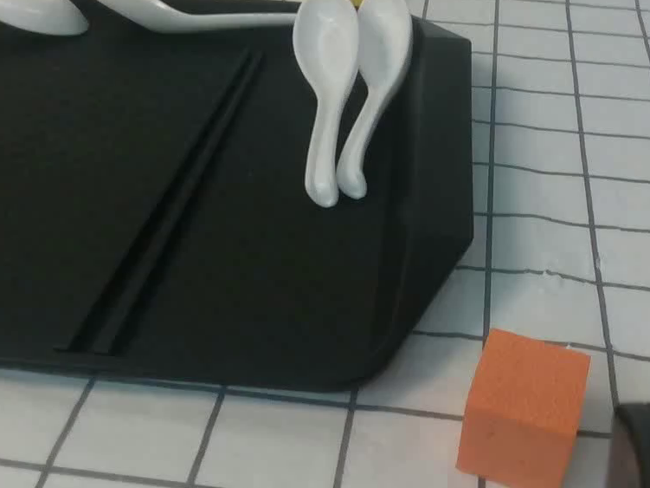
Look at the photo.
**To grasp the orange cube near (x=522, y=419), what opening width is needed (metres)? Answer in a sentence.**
The true width of the orange cube near (x=522, y=419) is 0.034 m.

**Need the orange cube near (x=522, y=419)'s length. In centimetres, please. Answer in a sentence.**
At its longest, the orange cube near (x=522, y=419) measures roughly 4.8 cm.

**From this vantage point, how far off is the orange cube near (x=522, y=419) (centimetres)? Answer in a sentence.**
The orange cube near (x=522, y=419) has a depth from the camera of 23.2 cm.

